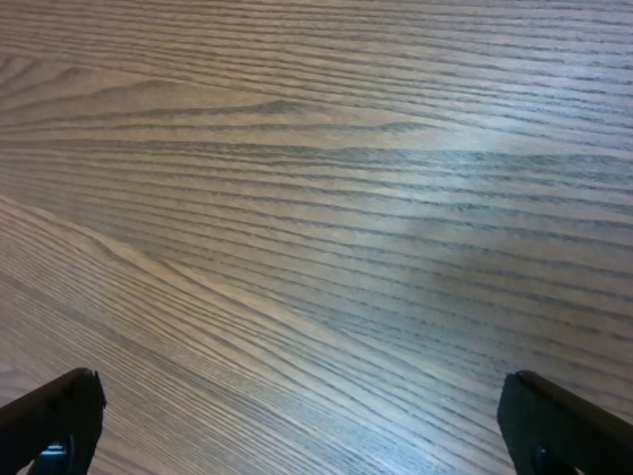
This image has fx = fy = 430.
### Is the surface at (600,145) farther from the camera than the surface at (157,79), or is it the other way around?
A: the surface at (600,145)
B: the surface at (157,79)
B

### From the camera's point of view, which is nearer: the surface at (590,110) or the surface at (169,53)?
A: the surface at (169,53)
B: the surface at (590,110)
B

### Range to the surface at (459,372)?
A: 13.6 centimetres
B: 8.3 centimetres
C: 5.0 centimetres
D: 22.4 centimetres
D

### Calculate the distance from the surface at (590,110) to the surface at (600,145).
1.6 centimetres

### Can you see whether the surface at (410,372) or the surface at (612,158) is farther from the camera?
A: the surface at (410,372)
B: the surface at (612,158)
A

### Between the surface at (169,53) and the surface at (157,79), what's the distance?
1.9 centimetres

